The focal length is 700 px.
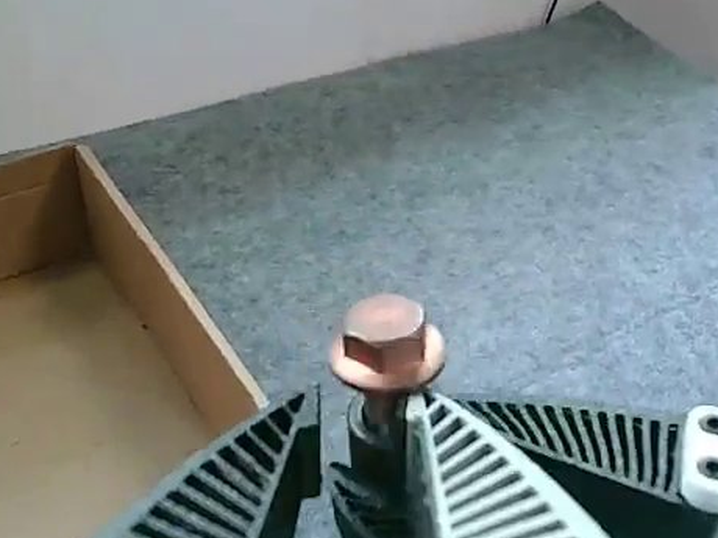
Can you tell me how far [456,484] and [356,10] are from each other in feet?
1.594

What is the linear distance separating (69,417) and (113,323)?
0.056m

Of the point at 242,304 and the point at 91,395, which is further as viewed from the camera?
the point at 242,304

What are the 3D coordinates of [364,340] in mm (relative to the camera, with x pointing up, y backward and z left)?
(-12, -120, -1)

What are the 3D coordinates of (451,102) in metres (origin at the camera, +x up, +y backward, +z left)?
(0.128, -0.546, -0.071)

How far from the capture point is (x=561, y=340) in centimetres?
36.9

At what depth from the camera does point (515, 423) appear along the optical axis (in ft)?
0.465

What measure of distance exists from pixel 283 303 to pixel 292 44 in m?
0.231

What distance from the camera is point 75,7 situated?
1.333 feet

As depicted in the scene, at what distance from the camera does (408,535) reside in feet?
0.396

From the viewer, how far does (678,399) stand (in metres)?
0.346

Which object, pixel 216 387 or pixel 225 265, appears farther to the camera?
pixel 225 265

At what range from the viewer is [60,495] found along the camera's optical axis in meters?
0.274

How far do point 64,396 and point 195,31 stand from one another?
260mm

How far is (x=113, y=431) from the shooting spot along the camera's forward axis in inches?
11.74

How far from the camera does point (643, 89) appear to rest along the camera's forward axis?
591 mm

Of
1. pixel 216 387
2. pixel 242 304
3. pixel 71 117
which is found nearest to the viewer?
pixel 216 387

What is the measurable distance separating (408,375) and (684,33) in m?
0.839

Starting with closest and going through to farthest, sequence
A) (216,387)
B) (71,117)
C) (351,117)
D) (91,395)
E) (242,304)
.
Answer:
(216,387), (91,395), (242,304), (71,117), (351,117)

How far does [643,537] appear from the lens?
129mm

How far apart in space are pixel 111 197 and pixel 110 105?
0.553ft

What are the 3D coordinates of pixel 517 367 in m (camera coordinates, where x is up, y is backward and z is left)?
(-0.049, -0.350, -0.079)

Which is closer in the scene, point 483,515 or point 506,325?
point 483,515
